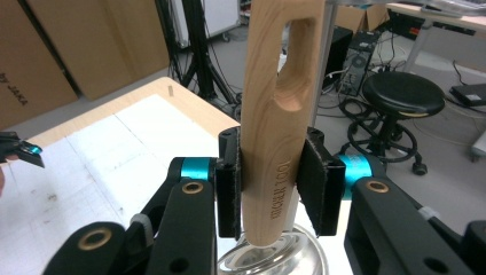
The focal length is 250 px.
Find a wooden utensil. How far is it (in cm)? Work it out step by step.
Position in the image: (277, 109)
Edge pixels: (242, 118), (308, 124)
Size in the image = sqrt((308 - 242)^2 + (124 - 118)^2) = 66 px
Physical size ≈ 2.2 cm
Depth = focal length * physical size / size in the image = 250 * 2.2 / 66 = 8.3 cm
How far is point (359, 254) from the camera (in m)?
0.072
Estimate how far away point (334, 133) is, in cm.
155.0
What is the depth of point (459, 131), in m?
1.510
